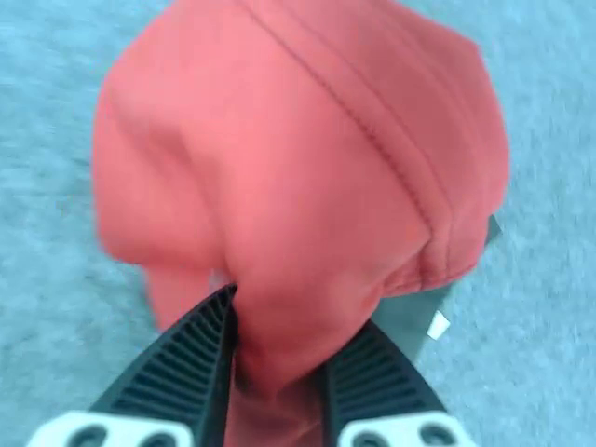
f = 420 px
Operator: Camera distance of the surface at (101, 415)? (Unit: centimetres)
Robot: It's 7.4 centimetres away.
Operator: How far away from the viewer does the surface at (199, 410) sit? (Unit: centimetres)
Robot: 8.3 centimetres or so.
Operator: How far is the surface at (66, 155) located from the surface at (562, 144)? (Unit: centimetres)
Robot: Straight line: 40.2 centimetres.
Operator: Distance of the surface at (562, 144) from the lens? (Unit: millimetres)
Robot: The depth is 382 millimetres.
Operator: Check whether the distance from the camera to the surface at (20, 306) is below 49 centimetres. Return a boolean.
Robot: true
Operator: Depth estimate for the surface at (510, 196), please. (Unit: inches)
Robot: The camera is 14.3 inches from the surface at (510, 196).
